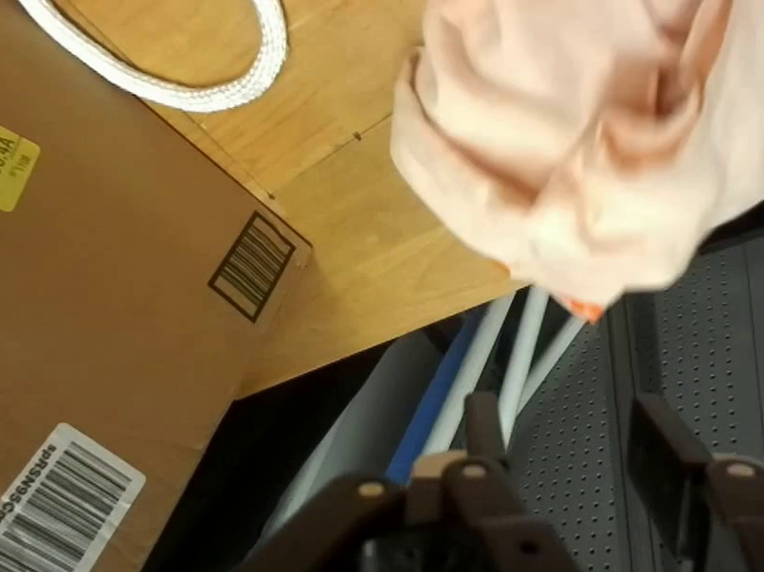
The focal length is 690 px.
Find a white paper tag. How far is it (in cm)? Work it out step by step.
Pixel: (30, 552)
Opposite edges: (5, 491), (102, 552)
Span in the image = sqrt((102 - 5)^2 + (552 - 491)^2) = 115 px
Actual span ≈ 5.0 cm
Distance = focal length * actual span / span in the image = 690 * 5.0 / 115 = 30.0 cm
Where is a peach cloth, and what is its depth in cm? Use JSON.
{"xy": [608, 119], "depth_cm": 32.9}
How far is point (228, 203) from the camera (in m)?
0.458
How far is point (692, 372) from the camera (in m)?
1.141
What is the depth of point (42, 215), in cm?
36.3
